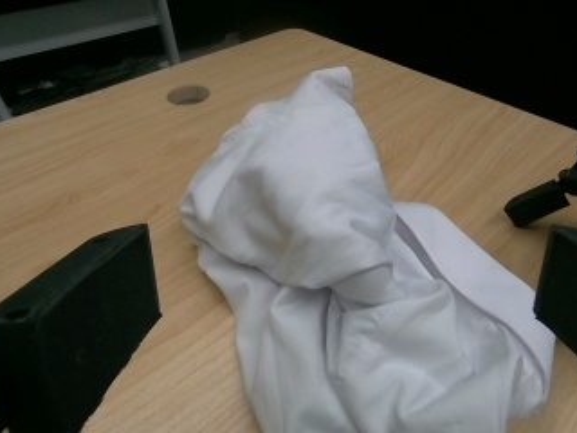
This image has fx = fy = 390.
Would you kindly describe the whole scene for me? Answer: A crumpled piece of white fabric lies on a table with a light wood-grain top and a round hole in it. Dark gripper jaws show at the left and right edges, and another small black object is at the right. The background is mostly dark, with part of a pale shelf-like structure at the upper left.
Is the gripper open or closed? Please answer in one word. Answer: Open
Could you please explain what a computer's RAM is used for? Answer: RAM temporarily holds the data and programs a computer is actively using.
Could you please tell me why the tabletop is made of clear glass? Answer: The tabletop isn't clear glass; it has a light wood-grain surface.
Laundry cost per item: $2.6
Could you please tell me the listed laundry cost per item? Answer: $2.6 per item
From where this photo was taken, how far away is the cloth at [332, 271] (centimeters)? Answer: ~18 cm.
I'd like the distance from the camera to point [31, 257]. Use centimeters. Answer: ~29 cm.
